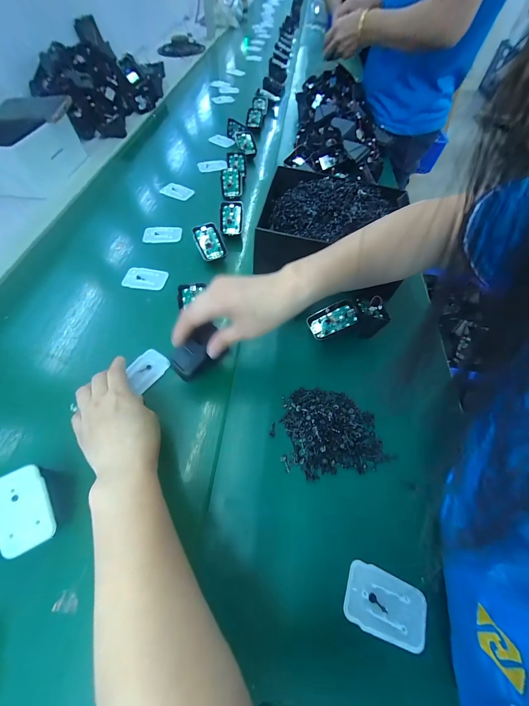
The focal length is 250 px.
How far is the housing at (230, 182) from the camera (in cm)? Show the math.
Edges: (231, 168), (231, 200)
Physical size ≈ 6.8 cm
Size in pixels = 200 - 168 = 32 px
Depth = focal length · physical size / size in pixels = 250 · 6.8 / 32 = 53.1 cm
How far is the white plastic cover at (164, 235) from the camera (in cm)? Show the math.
Edges: (143, 235), (181, 235)
Physical size ≈ 7.4 cm
Size in pixels = 181 - 143 = 38 px
Depth = focal length · physical size / size in pixels = 250 · 7.4 / 38 = 48.7 cm
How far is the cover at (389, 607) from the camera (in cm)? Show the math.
Edges: (345, 589), (426, 626)
Physical size ≈ 7.9 cm
Size in pixels = √((426 - 345)² + (626 - 589)²) = 89 px
Depth = focal length · physical size / size in pixels = 250 · 7.9 / 89 = 22.2 cm
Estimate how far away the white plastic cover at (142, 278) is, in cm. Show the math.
Edges: (124, 276), (166, 282)
Physical size ≈ 7.0 cm
Size in pixels = √((166 - 124)² + (282 - 276)²) = 42 px
Depth = focal length · physical size / size in pixels = 250 · 7.0 / 42 = 41.7 cm
